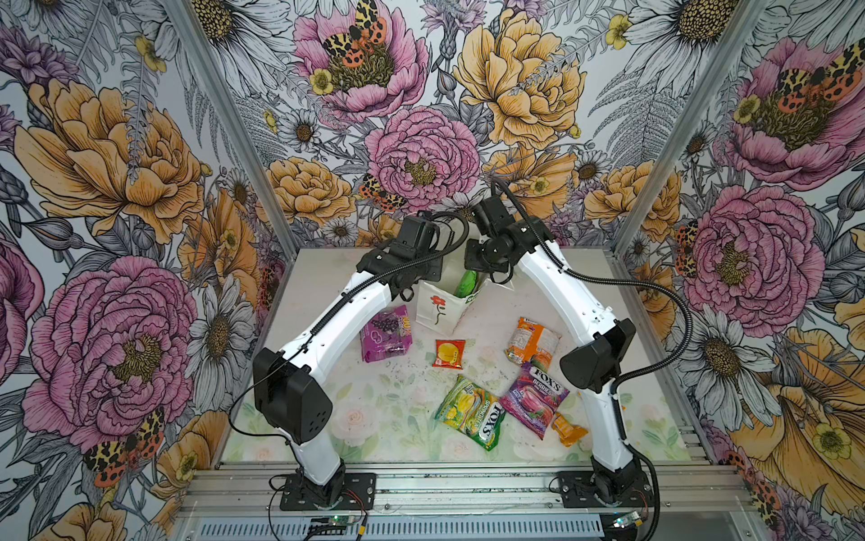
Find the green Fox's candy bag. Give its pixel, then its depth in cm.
(467, 407), 84.6 cm
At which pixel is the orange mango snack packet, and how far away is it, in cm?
(531, 342), 95.3 cm
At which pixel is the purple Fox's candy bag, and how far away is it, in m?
(533, 399), 0.859 m
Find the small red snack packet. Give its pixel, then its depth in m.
(449, 354), 0.946 m
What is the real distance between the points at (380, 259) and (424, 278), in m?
0.183
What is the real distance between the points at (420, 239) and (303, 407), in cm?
32.9
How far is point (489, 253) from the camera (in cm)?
69.6
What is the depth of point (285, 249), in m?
1.212
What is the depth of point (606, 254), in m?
1.251
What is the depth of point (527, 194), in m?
1.100
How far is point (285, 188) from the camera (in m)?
1.067
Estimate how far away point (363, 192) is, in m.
1.086
